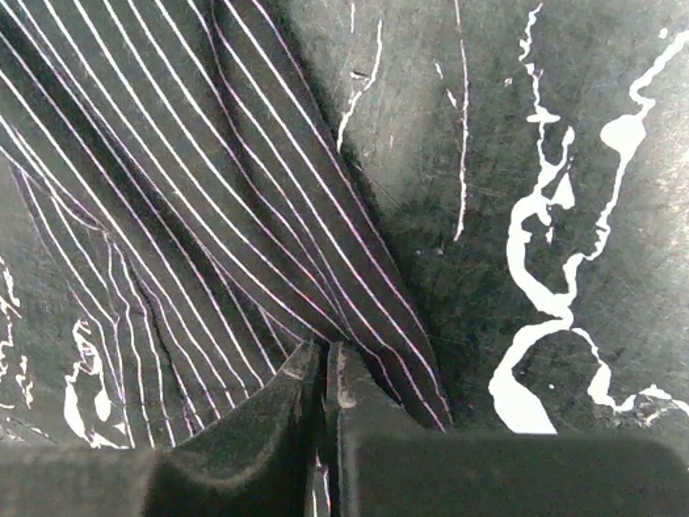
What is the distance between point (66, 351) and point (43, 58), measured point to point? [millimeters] 102 mm.
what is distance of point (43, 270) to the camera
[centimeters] 18.8 cm.
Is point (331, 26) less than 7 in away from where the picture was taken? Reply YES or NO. YES.
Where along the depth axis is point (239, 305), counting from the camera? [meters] 0.162 m.
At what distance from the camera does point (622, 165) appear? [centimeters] 10.9 cm.
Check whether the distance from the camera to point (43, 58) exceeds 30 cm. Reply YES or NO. NO.
